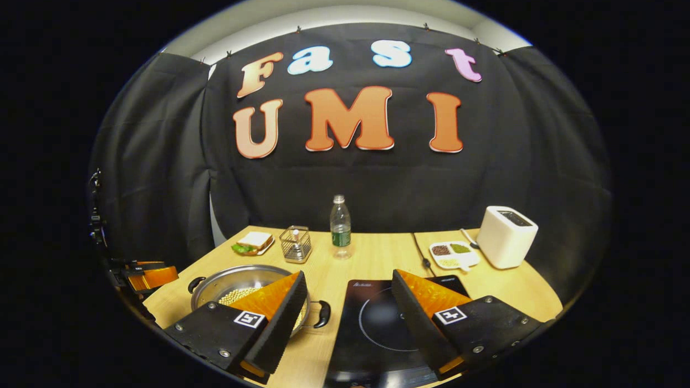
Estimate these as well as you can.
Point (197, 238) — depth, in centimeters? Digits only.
66.0

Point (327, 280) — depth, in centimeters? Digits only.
43.4

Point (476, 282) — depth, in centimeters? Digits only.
32.0

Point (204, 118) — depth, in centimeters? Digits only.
62.0

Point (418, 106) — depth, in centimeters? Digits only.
60.3

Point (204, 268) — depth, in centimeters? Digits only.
40.9

